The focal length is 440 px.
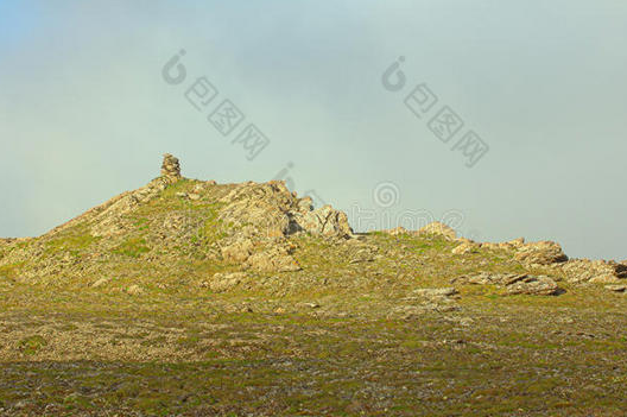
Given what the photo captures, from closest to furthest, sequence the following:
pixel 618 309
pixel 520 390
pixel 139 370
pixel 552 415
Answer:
pixel 552 415, pixel 520 390, pixel 139 370, pixel 618 309

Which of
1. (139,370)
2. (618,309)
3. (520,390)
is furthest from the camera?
(618,309)

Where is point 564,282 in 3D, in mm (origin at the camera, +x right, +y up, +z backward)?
(44719, -13185, -77114)

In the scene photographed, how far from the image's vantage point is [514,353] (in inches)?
1702

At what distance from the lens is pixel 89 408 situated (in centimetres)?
3034

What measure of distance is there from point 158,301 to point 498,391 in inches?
2410

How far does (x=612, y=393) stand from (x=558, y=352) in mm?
11752

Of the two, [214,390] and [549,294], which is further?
[549,294]

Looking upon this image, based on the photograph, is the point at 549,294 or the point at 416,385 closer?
the point at 416,385

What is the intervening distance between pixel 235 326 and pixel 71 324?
20802mm

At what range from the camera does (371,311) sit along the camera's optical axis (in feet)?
217

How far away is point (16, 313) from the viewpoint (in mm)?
65269

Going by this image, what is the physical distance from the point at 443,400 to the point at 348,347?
1678cm

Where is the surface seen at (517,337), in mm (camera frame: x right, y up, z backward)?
(22933, -14617, -48809)

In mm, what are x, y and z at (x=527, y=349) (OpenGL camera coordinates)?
(21977, -14526, -44419)

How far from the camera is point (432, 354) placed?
43.8 metres

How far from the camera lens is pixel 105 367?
40.4 m

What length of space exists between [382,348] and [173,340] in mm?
23516

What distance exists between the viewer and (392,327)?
56.1 m

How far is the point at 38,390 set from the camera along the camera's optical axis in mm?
33672

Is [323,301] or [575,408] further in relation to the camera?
[323,301]

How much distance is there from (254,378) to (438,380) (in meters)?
15.4

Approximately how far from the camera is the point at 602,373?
120 feet
